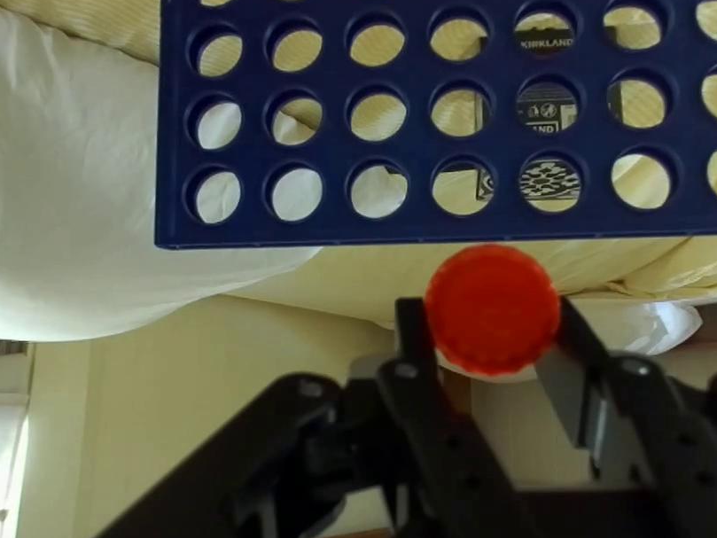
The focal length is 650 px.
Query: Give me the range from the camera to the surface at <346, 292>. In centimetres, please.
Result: About 155.6 cm.
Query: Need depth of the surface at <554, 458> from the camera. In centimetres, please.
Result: About 192.5 cm from the camera.
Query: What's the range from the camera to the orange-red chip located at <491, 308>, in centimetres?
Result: The depth is 15.3 cm.
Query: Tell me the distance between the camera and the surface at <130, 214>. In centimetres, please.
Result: I'd estimate 57.4 cm.
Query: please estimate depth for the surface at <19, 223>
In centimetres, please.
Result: Around 55.5 cm.
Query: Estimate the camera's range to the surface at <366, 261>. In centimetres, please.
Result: Roughly 128.4 cm.
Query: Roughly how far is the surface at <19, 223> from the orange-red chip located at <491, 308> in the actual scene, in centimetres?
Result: They're about 51.5 cm apart.
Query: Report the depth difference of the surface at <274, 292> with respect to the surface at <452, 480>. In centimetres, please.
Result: By about 148.0 cm.
